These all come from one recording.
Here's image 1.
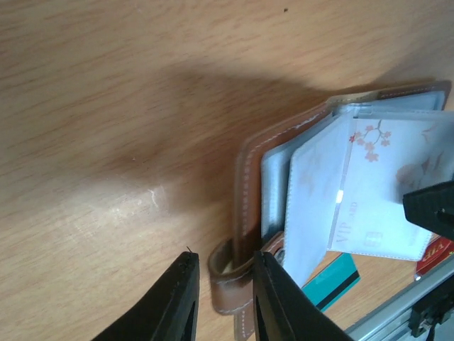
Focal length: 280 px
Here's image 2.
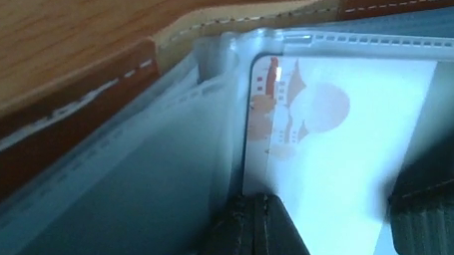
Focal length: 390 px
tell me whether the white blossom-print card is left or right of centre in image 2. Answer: right
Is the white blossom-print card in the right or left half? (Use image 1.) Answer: right
